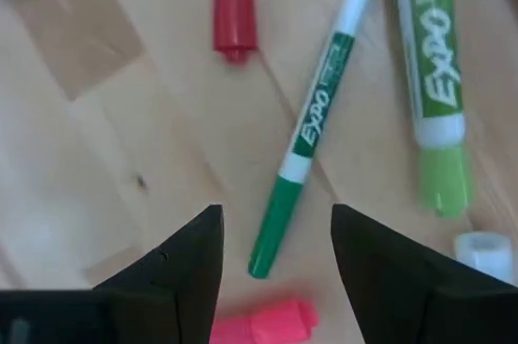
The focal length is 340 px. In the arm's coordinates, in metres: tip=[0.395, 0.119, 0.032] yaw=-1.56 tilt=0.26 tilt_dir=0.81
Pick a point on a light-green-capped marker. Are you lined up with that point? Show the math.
Light-green-capped marker: pixel (433, 82)
Going straight down, the gripper lands at: (285, 189)
Error right in the image ≈ 0.050 m
Error up in the image ≈ 0.042 m
Image right, in the arm's axes = (cos(yaw), sin(yaw)) = (cos(-1.56), sin(-1.56)) = (0.011, -1.000)
Image up, in the arm's axes = (-sin(yaw), cos(yaw)) = (1.000, 0.011)
Move = error right × image right + error up × image up = 0.050 × (0.011, -1.000) + 0.042 × (1.000, 0.011) = (0.043, -0.050) m
Target = tip + move = (0.395, 0.119) + (0.043, -0.050) = (0.438, 0.069) m
Distance to move = √(0.043² + (-0.050)²) = 0.066 m
Lined up (within 0.02 m)? 0.066 ≥ 0.02, so no
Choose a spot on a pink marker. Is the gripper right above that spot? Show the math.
Pink marker: pixel (265, 323)
Going straight down, the gripper lands at: (285, 189)
Error right in the image ≈ -0.007 m
Error up in the image ≈ -0.060 m
Image right, in the arm's axes = (cos(yaw), sin(yaw)) = (cos(-1.56), sin(-1.56)) = (0.011, -1.000)
Image up, in the arm's axes = (-sin(yaw), cos(yaw)) = (1.000, 0.011)
Move = error right × image right + error up × image up = -0.007 × (0.011, -1.000) + (-0.060) × (1.000, 0.011) = (-0.060, 0.006) m
Target = tip + move = (0.395, 0.119) + (-0.060, 0.006) = (0.335, 0.125) m
Distance to move = √((-0.060)² + 0.006²) = 0.060 m
Lined up (within 0.02 m)? 0.060 ≥ 0.02, so no
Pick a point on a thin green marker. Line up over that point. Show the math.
Thin green marker: pixel (307, 134)
Going straight down, the gripper lands at: (285, 189)
Error right in the image ≈ 0.008 m
Error up in the image ≈ 0.023 m
Image right, in the arm's axes = (cos(yaw), sin(yaw)) = (cos(-1.56), sin(-1.56)) = (0.011, -1.000)
Image up, in the arm's axes = (-sin(yaw), cos(yaw)) = (1.000, 0.011)
Move = error right × image right + error up × image up = 0.008 × (0.011, -1.000) + 0.023 × (1.000, 0.011) = (0.023, -0.008) m
Target = tip + move = (0.395, 0.119) + (0.023, -0.008) = (0.418, 0.111) m
Distance to move = √(0.023² + (-0.008)²) = 0.024 m
Already lined up (within 0.02 m)? 0.024 ≥ 0.02, so no
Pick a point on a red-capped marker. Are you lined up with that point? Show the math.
Red-capped marker: pixel (234, 3)
Going straight down, the gripper lands at: (285, 189)
Error right in the image ≈ -0.019 m
Error up in the image ≈ 0.071 m
Image right, in the arm's axes = (cos(yaw), sin(yaw)) = (cos(-1.56), sin(-1.56)) = (0.011, -1.000)
Image up, in the arm's axes = (-sin(yaw), cos(yaw)) = (1.000, 0.011)
Move = error right × image right + error up × image up = -0.019 × (0.011, -1.000) + 0.071 × (1.000, 0.011) = (0.071, 0.020) m
Target = tip + move = (0.395, 0.119) + (0.071, 0.020) = (0.466, 0.139) m
Distance to move = √(0.071² + 0.020²) = 0.074 m
Lined up (within 0.02 m)? 0.074 ≥ 0.02, so no
